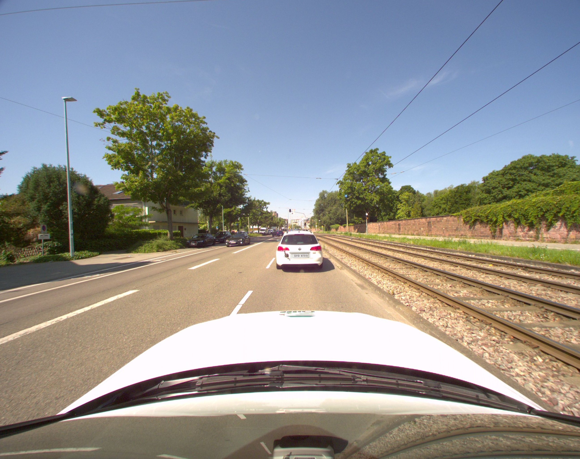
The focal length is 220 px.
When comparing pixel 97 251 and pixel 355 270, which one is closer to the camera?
pixel 355 270

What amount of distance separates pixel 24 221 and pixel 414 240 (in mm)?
27568

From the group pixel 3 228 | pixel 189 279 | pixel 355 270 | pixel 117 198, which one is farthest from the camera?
pixel 117 198

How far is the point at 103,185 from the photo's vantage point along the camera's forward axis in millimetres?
38787

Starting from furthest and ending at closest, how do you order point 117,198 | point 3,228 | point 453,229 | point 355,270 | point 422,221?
point 117,198 > point 422,221 > point 453,229 > point 3,228 > point 355,270

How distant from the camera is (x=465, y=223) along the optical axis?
59.6 feet

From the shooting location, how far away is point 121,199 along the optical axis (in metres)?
30.4

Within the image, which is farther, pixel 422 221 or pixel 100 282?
pixel 422 221

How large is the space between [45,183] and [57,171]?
3.78ft

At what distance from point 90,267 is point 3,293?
16.7 feet

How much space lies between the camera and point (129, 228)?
22740 mm

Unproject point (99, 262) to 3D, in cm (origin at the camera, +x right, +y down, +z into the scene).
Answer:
(-1156, 200, 1287)

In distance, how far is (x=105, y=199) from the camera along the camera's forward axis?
1730cm

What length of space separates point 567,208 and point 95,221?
30.6 m

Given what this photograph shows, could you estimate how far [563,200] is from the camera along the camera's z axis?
458 inches

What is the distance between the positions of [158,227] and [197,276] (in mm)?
30941

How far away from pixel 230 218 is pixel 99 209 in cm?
2624

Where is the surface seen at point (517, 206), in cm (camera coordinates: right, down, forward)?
(1425, -135, 1385)

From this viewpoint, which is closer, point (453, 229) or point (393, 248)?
point (393, 248)

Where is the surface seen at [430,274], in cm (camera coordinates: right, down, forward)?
(442, 148, 702)

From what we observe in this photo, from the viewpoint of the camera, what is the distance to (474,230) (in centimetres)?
1750

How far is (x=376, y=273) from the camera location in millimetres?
7212

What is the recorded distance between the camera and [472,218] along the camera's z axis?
17.7m
